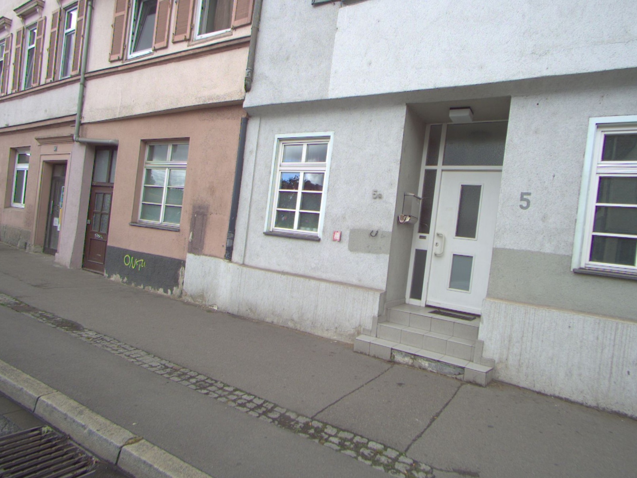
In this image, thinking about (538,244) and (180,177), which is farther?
(180,177)

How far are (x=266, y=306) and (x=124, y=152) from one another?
5.26 metres

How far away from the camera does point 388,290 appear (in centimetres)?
564

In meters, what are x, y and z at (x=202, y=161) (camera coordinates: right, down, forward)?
(-2.26, -1.46, 7.73)

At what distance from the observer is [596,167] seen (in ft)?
14.6

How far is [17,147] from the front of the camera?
12.3 m

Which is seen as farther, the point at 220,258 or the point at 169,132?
the point at 169,132

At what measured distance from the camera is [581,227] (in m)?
4.43

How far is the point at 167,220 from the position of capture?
846 centimetres

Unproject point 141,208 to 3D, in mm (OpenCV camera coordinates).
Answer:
(-3985, -645, 8905)

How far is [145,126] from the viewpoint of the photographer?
344 inches

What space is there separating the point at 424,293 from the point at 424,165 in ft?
6.53

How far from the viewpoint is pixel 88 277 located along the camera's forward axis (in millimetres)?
9035

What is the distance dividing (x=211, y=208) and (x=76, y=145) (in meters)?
5.18

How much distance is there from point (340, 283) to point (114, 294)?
15.1ft

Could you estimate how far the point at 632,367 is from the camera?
12.9 feet

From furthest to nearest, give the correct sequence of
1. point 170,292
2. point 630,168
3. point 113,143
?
point 113,143 → point 170,292 → point 630,168

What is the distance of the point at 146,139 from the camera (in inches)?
342

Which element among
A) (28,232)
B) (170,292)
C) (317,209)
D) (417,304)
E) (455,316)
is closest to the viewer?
(455,316)

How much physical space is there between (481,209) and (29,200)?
12.3 meters

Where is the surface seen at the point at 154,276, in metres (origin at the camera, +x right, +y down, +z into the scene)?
(-3.42, 0.76, 8.23)

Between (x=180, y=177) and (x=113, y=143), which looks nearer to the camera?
(x=180, y=177)

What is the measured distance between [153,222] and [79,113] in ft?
12.4
